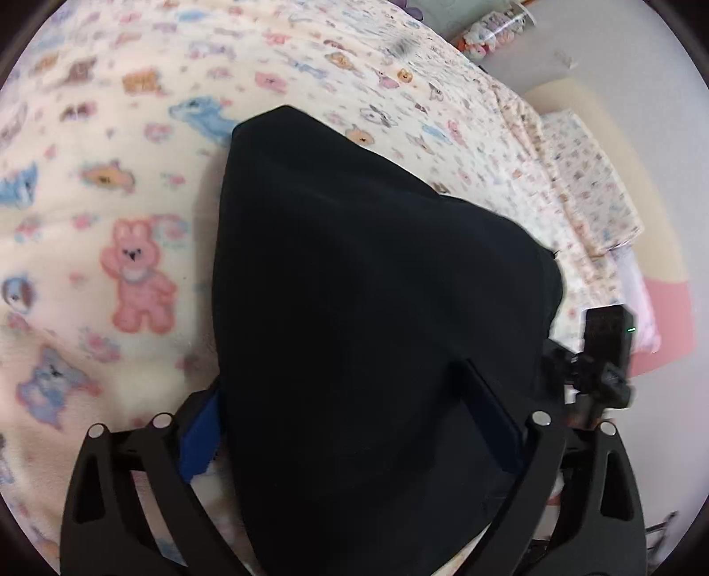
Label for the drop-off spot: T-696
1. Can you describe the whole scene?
A piece of black fabric lies on pale bedding printed with small colourful cartoon animals, with dark gripper jaws reaching in from the bottom. Another dark mechanical device is at the right edge of the fabric. A matching patterned pillow and a pale wall with a pink section are in the background.
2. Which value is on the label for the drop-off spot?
It's T-696.
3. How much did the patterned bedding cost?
The photo can't show what the bedding cost, so I can't tell.
4. How far off is the point at pixel (377,288) from whoever took this picture? Measure in centimetres. Digits only.
11.2
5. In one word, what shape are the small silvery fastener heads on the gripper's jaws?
Round
